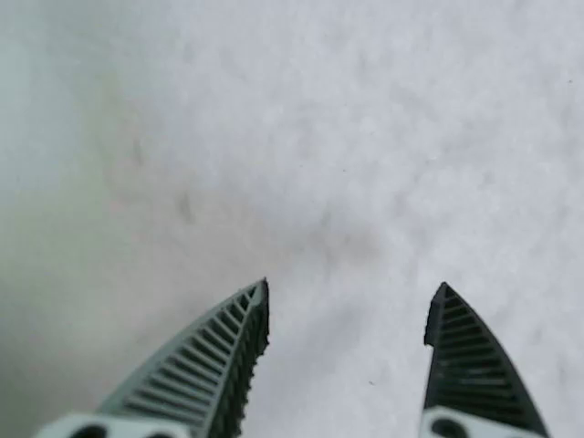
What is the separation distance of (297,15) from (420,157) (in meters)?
0.066

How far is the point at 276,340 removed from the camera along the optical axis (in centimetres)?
14.8

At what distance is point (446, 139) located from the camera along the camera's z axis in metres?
0.143

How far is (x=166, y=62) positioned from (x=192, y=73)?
1.1 centimetres

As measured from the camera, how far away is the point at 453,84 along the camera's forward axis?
5.61 inches

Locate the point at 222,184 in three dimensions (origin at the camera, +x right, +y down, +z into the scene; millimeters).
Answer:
(-26, -12, 150)

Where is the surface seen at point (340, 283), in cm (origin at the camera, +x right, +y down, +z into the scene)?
(1.7, 2.3, 14.6)

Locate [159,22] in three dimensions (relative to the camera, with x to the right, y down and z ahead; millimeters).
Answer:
(-49, -72, 152)

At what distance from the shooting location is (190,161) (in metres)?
0.151

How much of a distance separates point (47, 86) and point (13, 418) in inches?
5.05

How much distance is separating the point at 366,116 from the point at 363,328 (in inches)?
2.95

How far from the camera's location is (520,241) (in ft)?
0.461

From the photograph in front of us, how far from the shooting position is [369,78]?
145 millimetres

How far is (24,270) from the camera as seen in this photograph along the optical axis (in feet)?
0.517

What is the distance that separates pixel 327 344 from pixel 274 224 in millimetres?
47

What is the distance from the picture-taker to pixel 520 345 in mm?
140

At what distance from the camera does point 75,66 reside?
0.155 m

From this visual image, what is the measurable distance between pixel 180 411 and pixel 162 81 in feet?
0.383
